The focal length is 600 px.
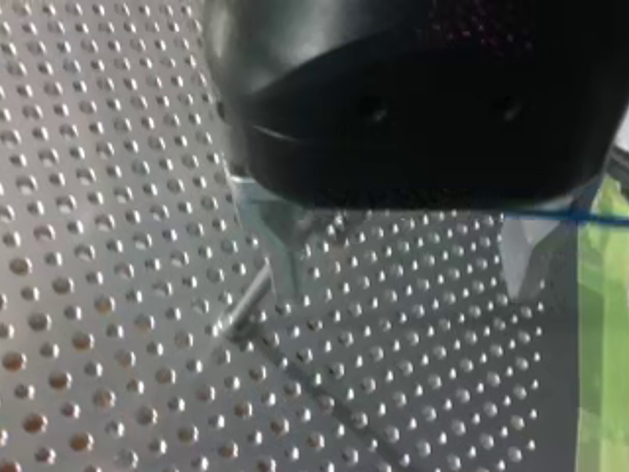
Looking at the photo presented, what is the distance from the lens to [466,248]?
0.406 meters

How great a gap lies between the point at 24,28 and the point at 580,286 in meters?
0.401

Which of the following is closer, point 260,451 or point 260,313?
point 260,451

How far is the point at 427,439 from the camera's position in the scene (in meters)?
0.324

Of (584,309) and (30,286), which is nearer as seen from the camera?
(30,286)

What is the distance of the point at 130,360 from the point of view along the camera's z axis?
0.287 m

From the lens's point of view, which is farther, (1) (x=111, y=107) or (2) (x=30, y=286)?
(1) (x=111, y=107)

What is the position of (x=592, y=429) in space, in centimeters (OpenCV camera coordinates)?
(18.0, 12.5, 37.2)

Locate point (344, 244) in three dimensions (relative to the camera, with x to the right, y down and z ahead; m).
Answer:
(0.019, 0.005, 0.367)

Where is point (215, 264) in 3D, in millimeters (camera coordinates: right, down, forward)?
(-53, 15, 326)

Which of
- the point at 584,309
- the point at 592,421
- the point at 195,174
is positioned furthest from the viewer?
the point at 584,309

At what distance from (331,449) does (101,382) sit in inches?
4.52

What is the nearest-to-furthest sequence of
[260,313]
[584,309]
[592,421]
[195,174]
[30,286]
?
[30,286] → [260,313] → [195,174] → [592,421] → [584,309]

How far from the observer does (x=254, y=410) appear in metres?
0.295

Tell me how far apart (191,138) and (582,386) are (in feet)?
0.978

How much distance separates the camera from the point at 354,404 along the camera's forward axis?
317mm

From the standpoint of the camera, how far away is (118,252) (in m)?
0.309

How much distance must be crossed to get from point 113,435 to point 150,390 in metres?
0.025

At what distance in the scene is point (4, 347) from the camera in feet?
0.879

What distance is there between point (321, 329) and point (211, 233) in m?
0.081

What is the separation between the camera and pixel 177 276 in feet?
1.031

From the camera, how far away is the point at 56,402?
26.5cm
